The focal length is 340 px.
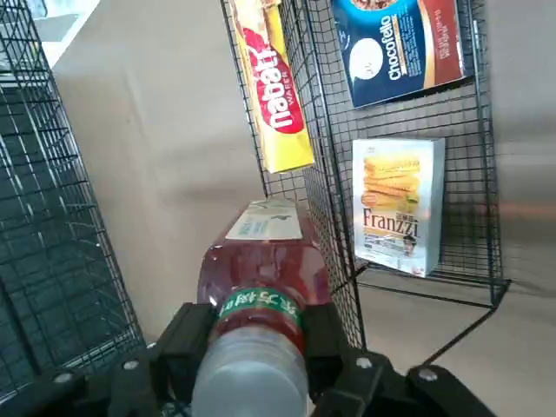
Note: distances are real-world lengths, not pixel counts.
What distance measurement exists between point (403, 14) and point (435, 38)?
0.128ft

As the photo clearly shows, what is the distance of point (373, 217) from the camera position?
0.41 m

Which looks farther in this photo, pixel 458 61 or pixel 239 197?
pixel 239 197

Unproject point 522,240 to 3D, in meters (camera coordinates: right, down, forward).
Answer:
(0.257, 0.030, 0.354)

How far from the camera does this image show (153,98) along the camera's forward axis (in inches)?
31.76

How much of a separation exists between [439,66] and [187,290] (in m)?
0.90

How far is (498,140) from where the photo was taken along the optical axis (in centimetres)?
34.3

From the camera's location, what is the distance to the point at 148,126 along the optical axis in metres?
0.86

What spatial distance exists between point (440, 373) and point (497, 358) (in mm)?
404

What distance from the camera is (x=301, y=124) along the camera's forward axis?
25.6cm

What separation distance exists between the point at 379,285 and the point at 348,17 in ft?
1.16

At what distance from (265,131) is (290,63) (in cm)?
5.4

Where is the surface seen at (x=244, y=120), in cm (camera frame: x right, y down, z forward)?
(-6.5, -16.5, 60.3)

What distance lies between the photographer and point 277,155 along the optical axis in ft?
0.85

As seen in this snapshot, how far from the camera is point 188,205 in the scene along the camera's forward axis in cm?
84.1

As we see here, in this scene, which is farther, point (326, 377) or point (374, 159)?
point (374, 159)

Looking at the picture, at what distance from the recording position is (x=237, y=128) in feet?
2.04

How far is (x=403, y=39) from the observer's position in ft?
1.04

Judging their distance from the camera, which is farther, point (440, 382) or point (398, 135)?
point (398, 135)

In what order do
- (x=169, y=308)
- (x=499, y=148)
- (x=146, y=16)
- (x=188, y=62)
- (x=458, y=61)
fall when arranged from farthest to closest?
(x=169, y=308)
(x=146, y=16)
(x=188, y=62)
(x=499, y=148)
(x=458, y=61)

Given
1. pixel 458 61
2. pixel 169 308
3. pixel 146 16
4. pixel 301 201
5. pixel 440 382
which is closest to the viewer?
pixel 440 382

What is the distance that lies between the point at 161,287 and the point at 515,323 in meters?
1.04

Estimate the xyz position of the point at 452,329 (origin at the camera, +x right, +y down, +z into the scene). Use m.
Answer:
(0.225, 0.155, 0.438)
